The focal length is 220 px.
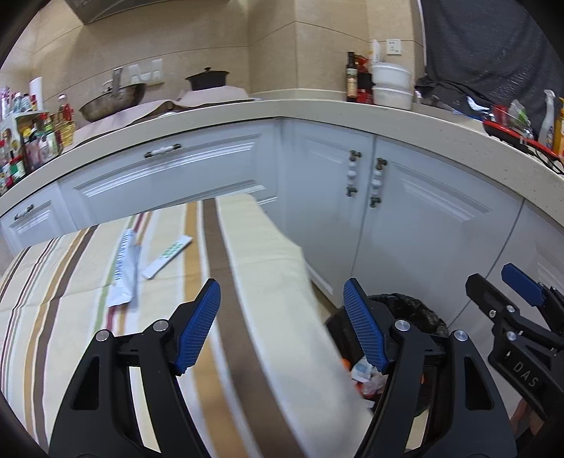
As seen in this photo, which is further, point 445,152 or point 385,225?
point 385,225

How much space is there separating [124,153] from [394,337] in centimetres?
70.8

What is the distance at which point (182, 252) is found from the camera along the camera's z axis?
0.28 meters

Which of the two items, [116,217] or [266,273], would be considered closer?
[266,273]

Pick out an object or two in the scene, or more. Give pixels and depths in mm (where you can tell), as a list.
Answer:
- white wrapper (123,275): 207 mm
- striped tablecloth (71,335)

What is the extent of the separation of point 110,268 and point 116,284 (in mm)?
88

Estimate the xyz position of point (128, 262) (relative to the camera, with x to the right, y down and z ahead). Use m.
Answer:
(-0.199, 0.044, 0.227)

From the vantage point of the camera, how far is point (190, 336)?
7.4cm

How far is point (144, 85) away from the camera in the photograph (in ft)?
1.97

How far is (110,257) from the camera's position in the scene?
267 mm

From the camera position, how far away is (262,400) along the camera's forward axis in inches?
5.01

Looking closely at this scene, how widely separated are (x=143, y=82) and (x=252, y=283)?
1112 millimetres

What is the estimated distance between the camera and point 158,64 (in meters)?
0.69

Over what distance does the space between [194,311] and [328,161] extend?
1.871ft

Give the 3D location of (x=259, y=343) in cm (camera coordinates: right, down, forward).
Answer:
(-2.0, 10.2, 17.2)

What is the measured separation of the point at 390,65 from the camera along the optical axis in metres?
0.59

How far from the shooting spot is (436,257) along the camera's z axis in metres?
0.37
